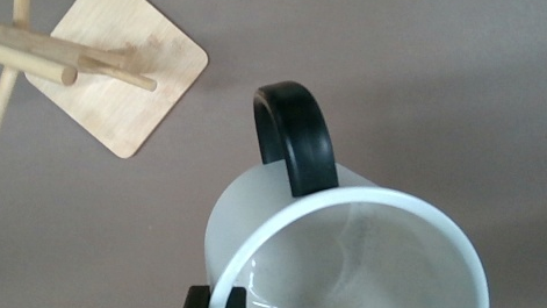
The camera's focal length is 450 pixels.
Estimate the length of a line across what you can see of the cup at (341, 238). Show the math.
True size ~ 10.4 cm
Endpoints: (216, 203), (486, 280)
Size in the image = sqrt((486 - 216)**2 + (280 - 203)**2) = 281 px
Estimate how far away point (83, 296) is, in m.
0.578
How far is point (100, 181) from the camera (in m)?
0.555
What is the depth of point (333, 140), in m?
0.536
